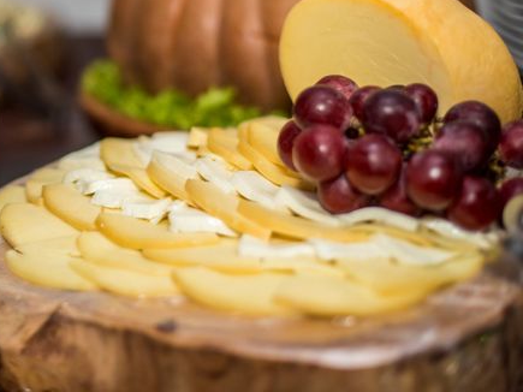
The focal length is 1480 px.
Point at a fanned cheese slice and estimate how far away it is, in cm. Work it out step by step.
Pixel: (124, 280)
Opposite edges: (69, 263), (178, 292)
Apparent size = √((178 - 69)² + (292 - 263)²) = 113 px
Real size ≈ 5.0 cm
Depth = focal length · real size / apparent size = 1480 · 5.0 / 113 = 65.5 cm
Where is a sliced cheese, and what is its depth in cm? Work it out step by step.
Pixel: (400, 46)
Opposite edges: (285, 24), (516, 67)
Apparent size = √((516 - 285)² + (67 - 24)²) = 235 px
Real size ≈ 11.2 cm
Depth = focal length · real size / apparent size = 1480 · 11.2 / 235 = 70.5 cm
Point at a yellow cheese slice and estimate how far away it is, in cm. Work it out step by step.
Pixel: (296, 225)
Opposite edges: (238, 211), (364, 241)
Apparent size = √((364 - 238)² + (241 - 211)²) = 130 px
Real size ≈ 5.8 cm
Depth = focal length · real size / apparent size = 1480 · 5.8 / 130 = 66.0 cm
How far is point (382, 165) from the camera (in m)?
0.65
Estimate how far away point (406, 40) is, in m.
0.70
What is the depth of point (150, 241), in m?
0.66
